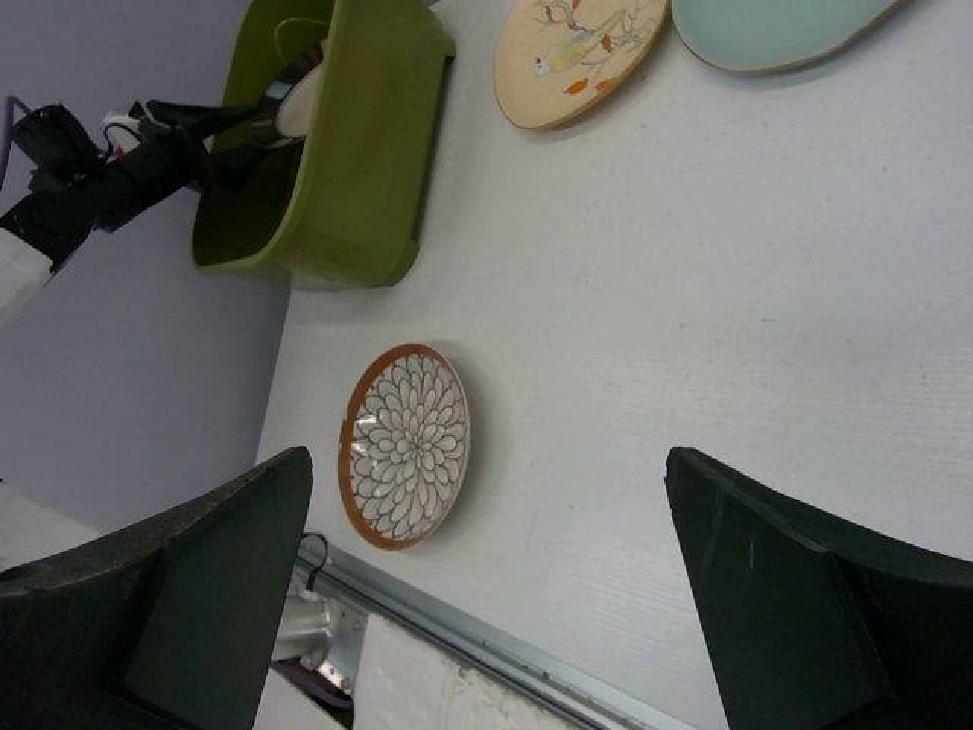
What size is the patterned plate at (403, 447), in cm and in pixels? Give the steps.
True size ≈ 19.9 cm
Edges: (393, 550), (414, 344)
Size in pixels = √((414 - 393)² + (550 - 344)²) = 207 px
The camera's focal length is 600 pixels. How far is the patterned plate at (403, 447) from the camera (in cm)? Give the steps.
Depth = focal length · true size / size in pixels = 600 · 19.9 / 207 = 57.7 cm
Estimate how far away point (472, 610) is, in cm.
52.5
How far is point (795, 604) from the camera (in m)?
0.086
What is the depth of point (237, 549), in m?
0.106
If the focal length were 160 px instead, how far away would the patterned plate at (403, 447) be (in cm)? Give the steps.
Depth = focal length · true size / size in pixels = 160 · 19.9 / 207 = 15.4 cm
